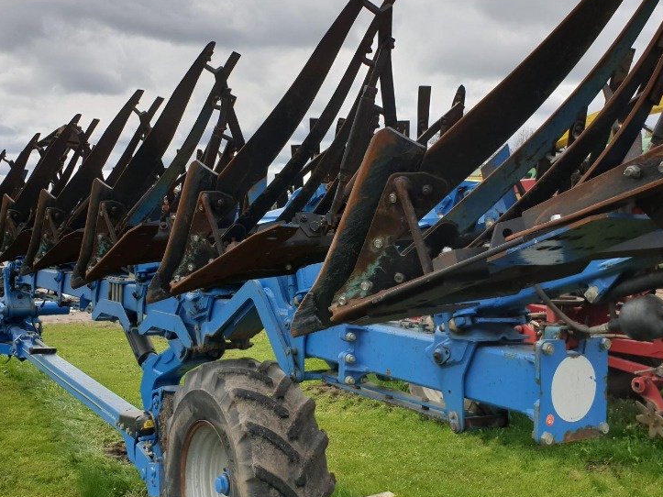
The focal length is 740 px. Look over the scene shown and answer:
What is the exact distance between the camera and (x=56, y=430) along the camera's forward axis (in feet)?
21.0

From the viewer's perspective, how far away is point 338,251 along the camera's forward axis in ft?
6.77

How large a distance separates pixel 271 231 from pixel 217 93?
1.44 m

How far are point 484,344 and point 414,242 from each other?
4.81ft

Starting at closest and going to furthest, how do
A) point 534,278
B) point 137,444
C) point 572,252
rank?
point 572,252 → point 534,278 → point 137,444

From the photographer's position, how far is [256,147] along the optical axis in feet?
9.97

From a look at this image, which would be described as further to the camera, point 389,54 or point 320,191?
point 320,191

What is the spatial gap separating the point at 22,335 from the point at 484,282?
20.7 feet

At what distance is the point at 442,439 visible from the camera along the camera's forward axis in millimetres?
5967

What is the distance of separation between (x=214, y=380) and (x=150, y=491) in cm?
110

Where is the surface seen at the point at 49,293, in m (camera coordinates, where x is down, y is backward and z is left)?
(0.44, -7.34, 2.77)

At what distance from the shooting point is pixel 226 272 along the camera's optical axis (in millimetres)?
2996

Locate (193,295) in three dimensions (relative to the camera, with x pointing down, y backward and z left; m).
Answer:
(0.25, -3.95, 0.73)

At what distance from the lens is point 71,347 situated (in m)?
11.0

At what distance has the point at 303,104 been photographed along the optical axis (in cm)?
303

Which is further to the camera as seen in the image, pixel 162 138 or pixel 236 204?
pixel 162 138

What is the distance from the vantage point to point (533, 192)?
2.27 meters

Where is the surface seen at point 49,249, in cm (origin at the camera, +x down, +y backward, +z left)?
(1, -491, 185)

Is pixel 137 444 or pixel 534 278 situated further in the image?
pixel 137 444

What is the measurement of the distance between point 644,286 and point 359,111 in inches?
48.9

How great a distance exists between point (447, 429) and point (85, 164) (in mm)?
3547

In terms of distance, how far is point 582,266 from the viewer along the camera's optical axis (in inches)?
85.8

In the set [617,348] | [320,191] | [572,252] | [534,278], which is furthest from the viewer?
[617,348]
